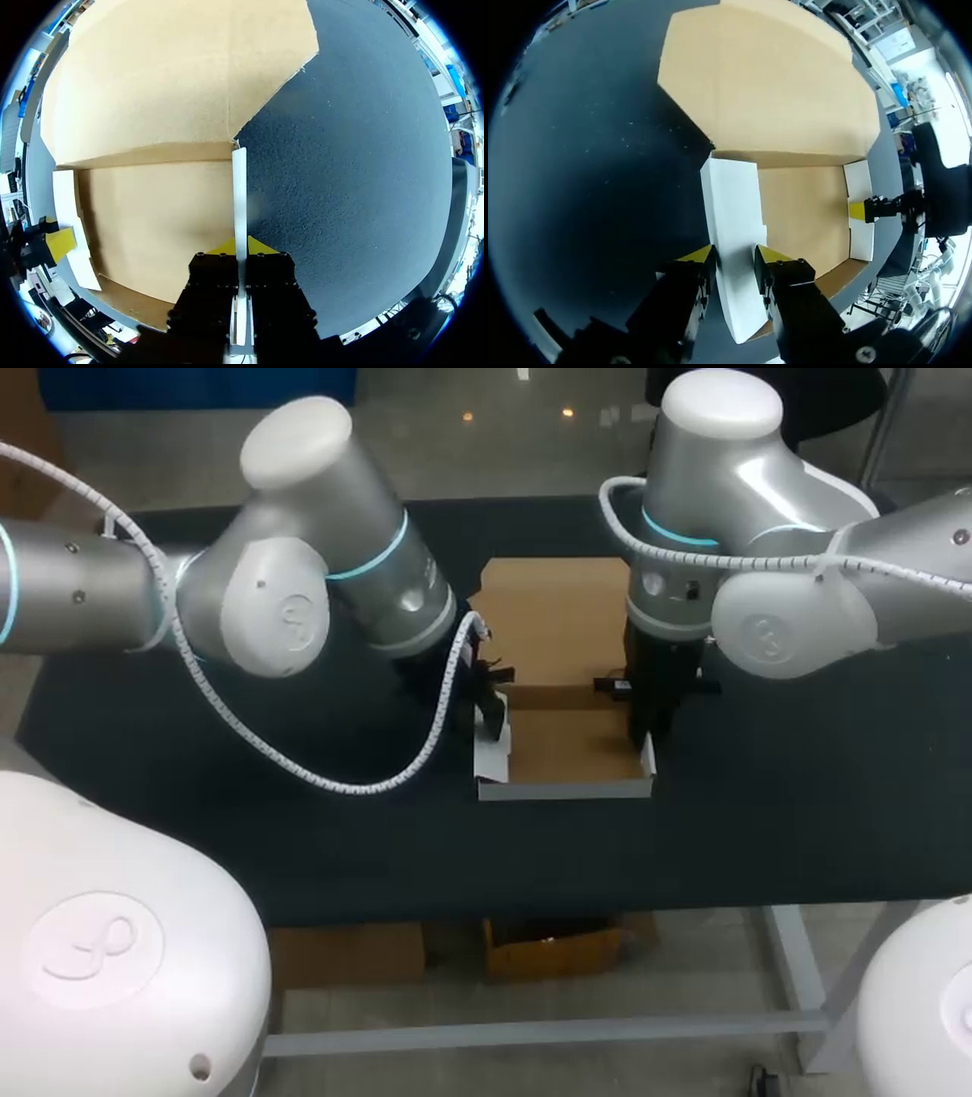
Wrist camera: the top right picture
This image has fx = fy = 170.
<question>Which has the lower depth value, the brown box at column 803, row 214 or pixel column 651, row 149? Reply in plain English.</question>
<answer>Of the brown box at column 803, row 214 and pixel column 651, row 149, the lower depth value goes to pixel column 651, row 149.</answer>
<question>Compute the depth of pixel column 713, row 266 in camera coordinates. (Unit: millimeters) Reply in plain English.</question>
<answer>The camera is separated from pixel column 713, row 266 by 101 millimeters.</answer>
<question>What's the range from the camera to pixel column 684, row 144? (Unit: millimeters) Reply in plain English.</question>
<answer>Looking through the camera, pixel column 684, row 144 is about 131 millimeters away.</answer>
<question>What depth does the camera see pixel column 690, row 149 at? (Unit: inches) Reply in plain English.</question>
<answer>In this image, the depth of pixel column 690, row 149 is roughly 5.2 inches.</answer>
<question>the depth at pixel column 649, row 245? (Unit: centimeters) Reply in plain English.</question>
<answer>Seen from the camera, pixel column 649, row 245 lies at a depth of 11.2 centimeters.</answer>
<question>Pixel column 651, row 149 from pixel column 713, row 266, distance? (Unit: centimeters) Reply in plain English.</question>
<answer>Pixel column 713, row 266 lies at a distance from pixel column 651, row 149 of about 10.1 centimeters.</answer>
